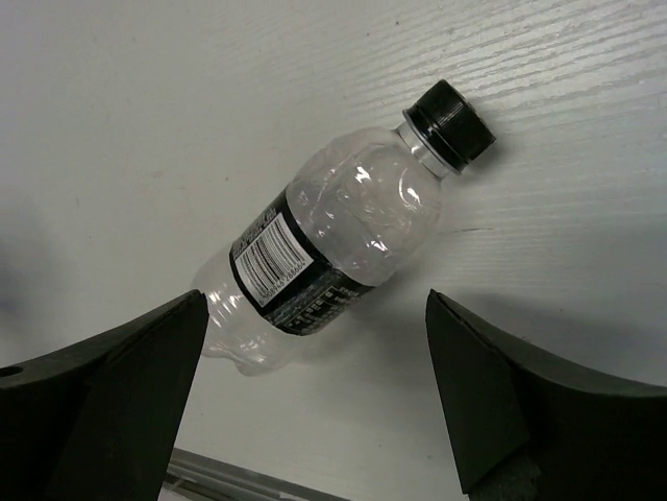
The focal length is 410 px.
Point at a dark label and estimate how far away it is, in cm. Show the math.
Location: (283, 276)
Endpoints: (249, 227), (331, 318)
Size in pixels = √((331 − 249)² + (318 − 227)²) = 122 px
Actual size ≈ 5.2 cm
Distance from the camera = focal length × actual size / size in pixels = 410 × 5.2 / 122 = 17.5 cm
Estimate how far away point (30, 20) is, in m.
0.299
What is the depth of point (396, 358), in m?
0.204
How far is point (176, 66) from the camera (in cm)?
23.7
